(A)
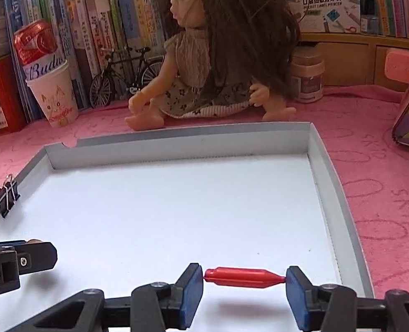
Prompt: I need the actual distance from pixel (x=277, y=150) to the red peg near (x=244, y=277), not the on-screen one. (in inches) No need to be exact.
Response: 7 inches

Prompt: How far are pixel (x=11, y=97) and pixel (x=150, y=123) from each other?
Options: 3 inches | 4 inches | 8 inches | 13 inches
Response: 13 inches

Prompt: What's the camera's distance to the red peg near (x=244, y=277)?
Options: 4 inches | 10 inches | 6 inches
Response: 6 inches

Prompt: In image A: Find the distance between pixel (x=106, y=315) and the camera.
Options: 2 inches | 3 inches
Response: 3 inches

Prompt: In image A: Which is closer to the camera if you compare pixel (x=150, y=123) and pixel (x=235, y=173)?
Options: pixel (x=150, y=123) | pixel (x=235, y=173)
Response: pixel (x=235, y=173)

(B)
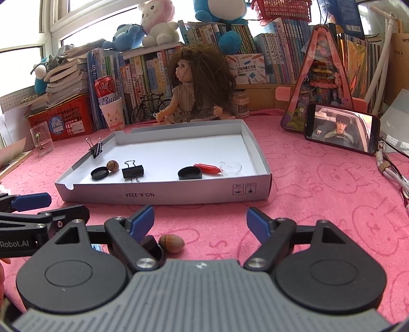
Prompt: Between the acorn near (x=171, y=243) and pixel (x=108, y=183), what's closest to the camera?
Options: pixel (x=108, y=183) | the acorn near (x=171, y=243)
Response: the acorn near (x=171, y=243)

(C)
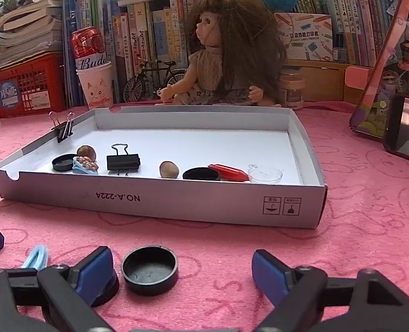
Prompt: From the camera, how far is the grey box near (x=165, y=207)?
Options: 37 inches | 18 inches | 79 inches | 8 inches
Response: 8 inches

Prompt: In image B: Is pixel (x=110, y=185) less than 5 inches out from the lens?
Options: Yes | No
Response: No

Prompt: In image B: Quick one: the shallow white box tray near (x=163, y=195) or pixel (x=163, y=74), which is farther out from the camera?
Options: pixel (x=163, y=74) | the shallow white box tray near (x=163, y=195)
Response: pixel (x=163, y=74)

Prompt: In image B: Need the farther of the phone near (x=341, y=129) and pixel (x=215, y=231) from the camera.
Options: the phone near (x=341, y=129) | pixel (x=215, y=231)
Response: the phone near (x=341, y=129)

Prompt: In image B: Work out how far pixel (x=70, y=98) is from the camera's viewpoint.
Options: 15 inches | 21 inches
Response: 21 inches

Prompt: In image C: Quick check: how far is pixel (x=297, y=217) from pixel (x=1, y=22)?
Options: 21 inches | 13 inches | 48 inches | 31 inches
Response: 31 inches

